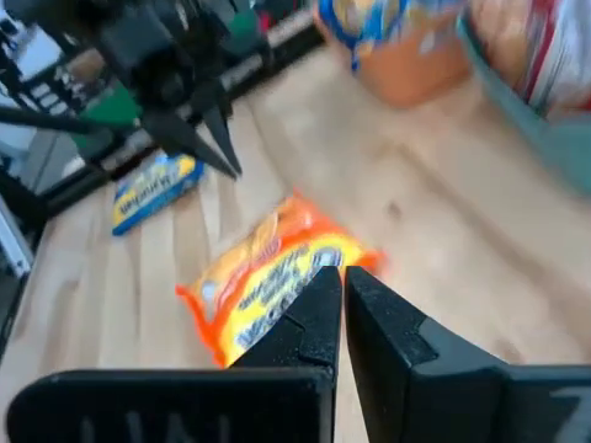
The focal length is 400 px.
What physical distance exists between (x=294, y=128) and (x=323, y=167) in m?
0.10

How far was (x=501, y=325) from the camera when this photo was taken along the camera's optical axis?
0.24 meters

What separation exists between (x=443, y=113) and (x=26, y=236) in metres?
0.61

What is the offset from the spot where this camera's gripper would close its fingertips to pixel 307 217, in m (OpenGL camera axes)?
(-0.005, 0.021, -0.221)

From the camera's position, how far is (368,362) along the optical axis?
3.16 inches

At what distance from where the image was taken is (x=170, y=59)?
0.32 m

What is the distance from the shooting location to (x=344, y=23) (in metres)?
0.44

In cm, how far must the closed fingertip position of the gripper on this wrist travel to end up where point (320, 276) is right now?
1.5

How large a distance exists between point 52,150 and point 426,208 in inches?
155.69

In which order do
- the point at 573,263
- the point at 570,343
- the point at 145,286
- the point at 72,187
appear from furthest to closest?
the point at 72,187
the point at 145,286
the point at 573,263
the point at 570,343

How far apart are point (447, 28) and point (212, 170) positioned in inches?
12.21

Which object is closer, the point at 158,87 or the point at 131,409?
the point at 131,409

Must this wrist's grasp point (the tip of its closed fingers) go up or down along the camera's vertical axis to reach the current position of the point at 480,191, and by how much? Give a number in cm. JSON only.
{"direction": "up", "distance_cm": 4.1}

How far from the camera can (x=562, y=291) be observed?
23.2cm

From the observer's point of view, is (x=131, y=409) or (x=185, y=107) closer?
(x=131, y=409)

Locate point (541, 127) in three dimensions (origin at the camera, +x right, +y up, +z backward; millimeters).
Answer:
(154, 59, -244)

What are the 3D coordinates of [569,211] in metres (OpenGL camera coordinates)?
(0.184, 0.007, -0.261)

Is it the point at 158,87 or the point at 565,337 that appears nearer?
the point at 565,337

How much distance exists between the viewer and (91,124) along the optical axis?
0.58m

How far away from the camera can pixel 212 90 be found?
0.33 metres

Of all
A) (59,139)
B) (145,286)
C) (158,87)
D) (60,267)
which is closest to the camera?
(158,87)

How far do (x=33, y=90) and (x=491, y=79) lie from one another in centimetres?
176.9

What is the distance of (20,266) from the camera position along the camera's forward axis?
56.5 cm

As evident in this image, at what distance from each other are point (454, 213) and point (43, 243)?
0.58m

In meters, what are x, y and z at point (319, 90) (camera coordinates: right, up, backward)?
(0.032, 0.172, -0.523)

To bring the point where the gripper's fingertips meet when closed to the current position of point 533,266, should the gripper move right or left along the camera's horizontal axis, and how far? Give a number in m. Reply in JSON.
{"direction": "right", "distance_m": 0.138}

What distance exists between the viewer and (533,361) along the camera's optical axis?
0.710ft
